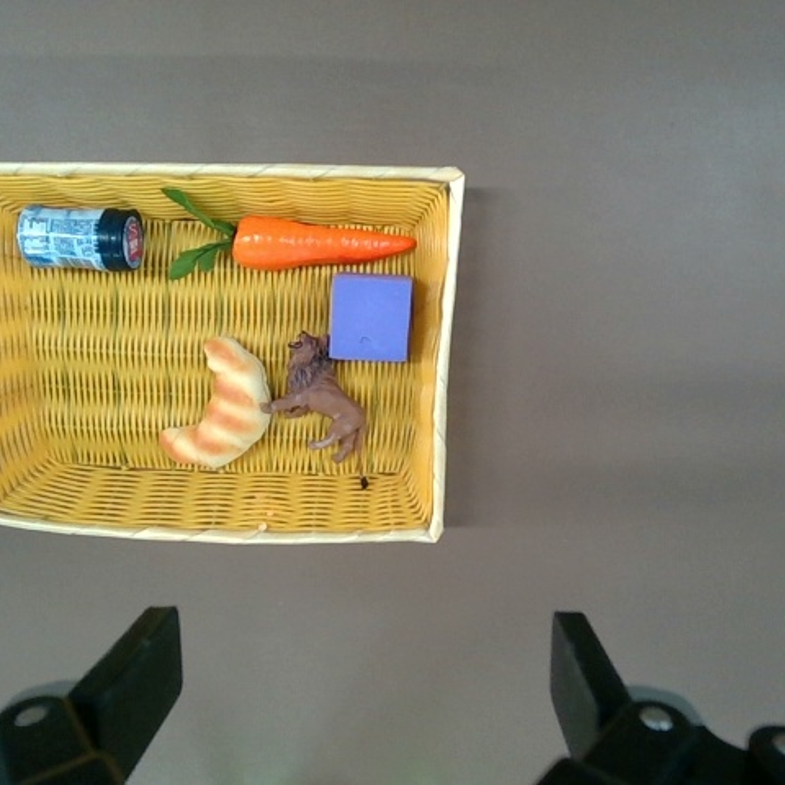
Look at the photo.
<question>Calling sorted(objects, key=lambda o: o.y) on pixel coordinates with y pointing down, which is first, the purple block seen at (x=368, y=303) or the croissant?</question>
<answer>the purple block</answer>
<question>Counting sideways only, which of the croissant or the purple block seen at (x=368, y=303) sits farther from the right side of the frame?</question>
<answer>the croissant</answer>
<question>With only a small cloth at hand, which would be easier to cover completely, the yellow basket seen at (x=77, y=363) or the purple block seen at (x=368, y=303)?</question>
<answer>the purple block</answer>
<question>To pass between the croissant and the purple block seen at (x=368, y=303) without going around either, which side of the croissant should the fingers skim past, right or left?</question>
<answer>right</answer>
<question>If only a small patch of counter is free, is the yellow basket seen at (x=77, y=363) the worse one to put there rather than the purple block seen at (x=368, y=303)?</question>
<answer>yes</answer>
